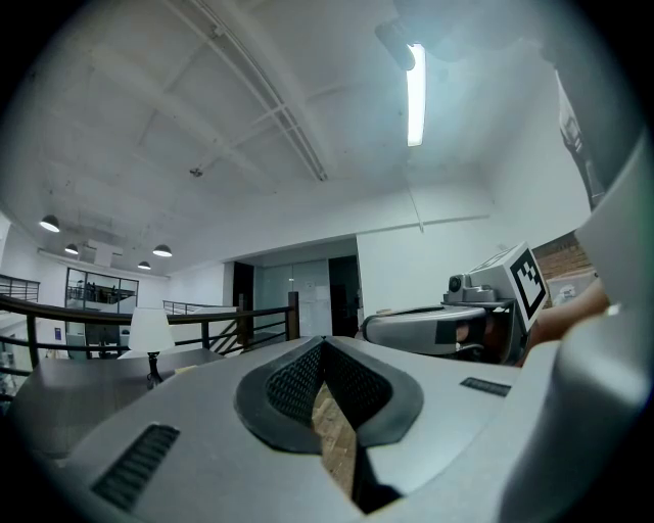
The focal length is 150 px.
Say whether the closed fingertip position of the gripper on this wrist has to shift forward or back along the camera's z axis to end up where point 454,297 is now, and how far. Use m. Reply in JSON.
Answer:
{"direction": "forward", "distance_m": 0.029}

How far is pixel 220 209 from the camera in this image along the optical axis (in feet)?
12.513

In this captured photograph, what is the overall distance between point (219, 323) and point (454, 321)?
3.555 meters

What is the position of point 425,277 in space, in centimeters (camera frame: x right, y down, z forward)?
(146.8, 23.7, 200.8)

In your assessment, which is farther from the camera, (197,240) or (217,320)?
(197,240)

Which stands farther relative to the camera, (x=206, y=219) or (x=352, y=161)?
(x=206, y=219)

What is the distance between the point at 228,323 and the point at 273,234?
211.1 cm

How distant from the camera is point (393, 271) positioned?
2182mm

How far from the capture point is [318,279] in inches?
182.76

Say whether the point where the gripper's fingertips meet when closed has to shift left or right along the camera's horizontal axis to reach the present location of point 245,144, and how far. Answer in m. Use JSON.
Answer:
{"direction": "left", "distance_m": 1.343}

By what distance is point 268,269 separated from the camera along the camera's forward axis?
5339 millimetres

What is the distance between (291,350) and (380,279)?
2316 mm

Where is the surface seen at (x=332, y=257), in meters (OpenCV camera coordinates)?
(0.231, -0.099, 4.643)

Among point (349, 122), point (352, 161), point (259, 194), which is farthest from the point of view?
point (259, 194)

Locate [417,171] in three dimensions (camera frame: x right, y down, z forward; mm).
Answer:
(1635, -1599, 2256)

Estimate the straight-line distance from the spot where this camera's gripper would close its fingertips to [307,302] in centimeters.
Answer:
470.8

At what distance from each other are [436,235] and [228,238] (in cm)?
444.2

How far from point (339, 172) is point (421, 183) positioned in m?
1.486

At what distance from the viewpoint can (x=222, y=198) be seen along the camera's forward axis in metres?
3.358

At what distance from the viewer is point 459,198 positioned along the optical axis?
194.2 centimetres

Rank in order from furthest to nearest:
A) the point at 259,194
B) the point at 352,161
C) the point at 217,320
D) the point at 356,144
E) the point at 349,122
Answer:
the point at 259,194
the point at 352,161
the point at 356,144
the point at 349,122
the point at 217,320

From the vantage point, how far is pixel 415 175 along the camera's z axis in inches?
88.88

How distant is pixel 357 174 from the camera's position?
2.619 meters

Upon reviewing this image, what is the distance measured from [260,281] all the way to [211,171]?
3760 millimetres

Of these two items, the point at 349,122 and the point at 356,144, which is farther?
the point at 356,144

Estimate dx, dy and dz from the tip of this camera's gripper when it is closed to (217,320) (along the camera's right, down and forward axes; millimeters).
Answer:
(-1080, 536, 1184)

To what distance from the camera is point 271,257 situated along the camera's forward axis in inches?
194.14
